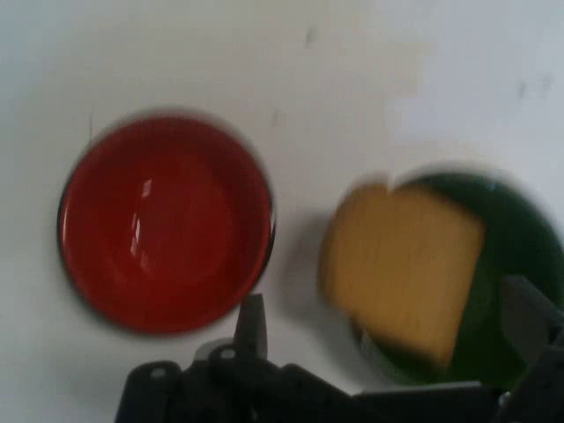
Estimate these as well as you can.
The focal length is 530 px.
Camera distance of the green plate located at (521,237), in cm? 42.8 centimetres
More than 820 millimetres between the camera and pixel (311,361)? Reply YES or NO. NO
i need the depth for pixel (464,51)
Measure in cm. 46.3 centimetres
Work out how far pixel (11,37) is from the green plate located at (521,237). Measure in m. 0.447 metres
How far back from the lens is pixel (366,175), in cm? 45.2 centimetres
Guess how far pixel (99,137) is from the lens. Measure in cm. 43.7 centimetres
